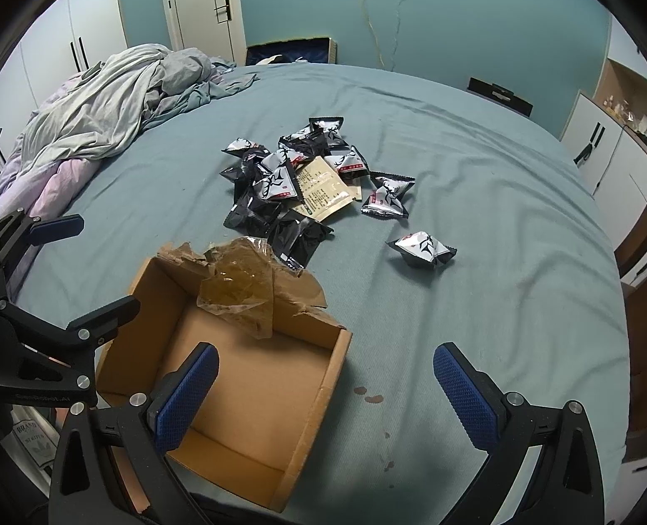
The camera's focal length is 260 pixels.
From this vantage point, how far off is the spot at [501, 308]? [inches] 9
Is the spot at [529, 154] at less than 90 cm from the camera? Yes.
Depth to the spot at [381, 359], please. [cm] 21
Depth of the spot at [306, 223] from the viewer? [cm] 27
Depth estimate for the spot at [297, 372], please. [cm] 21
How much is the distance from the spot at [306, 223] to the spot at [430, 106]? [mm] 491
